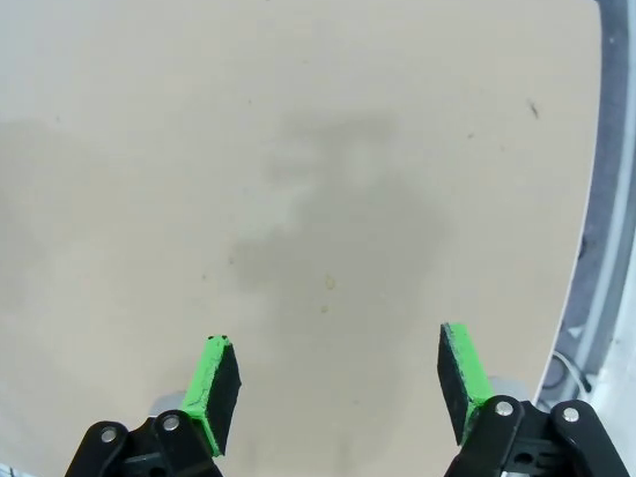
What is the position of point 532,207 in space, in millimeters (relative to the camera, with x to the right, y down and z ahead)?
(182, -28, 325)

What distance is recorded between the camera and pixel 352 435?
348mm

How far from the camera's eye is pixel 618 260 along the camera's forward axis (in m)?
1.024

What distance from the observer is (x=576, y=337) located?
103.3cm

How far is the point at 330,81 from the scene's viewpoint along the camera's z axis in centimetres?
30.2

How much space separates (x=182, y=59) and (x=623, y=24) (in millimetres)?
1659

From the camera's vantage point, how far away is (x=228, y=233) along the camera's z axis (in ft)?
1.037

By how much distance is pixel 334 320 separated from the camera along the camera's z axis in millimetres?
330

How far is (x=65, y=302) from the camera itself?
1.040 ft

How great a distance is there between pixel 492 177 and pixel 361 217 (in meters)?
0.114

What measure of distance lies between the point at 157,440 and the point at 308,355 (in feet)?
0.834

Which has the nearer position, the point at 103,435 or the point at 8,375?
the point at 103,435

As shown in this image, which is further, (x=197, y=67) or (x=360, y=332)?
(x=360, y=332)

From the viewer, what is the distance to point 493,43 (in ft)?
0.992

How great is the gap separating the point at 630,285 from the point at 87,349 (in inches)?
52.13

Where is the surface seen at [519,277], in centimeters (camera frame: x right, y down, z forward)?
(17.5, 3.3, 33.4)

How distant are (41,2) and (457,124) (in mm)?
382

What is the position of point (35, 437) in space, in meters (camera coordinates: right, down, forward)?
(-0.302, 0.207, 0.336)

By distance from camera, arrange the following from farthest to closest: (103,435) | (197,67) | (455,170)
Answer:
(455,170)
(197,67)
(103,435)

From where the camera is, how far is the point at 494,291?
33.4 cm

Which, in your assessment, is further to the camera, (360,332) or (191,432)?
(360,332)

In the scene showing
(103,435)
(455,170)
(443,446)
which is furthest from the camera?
(443,446)

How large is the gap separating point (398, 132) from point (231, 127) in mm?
126
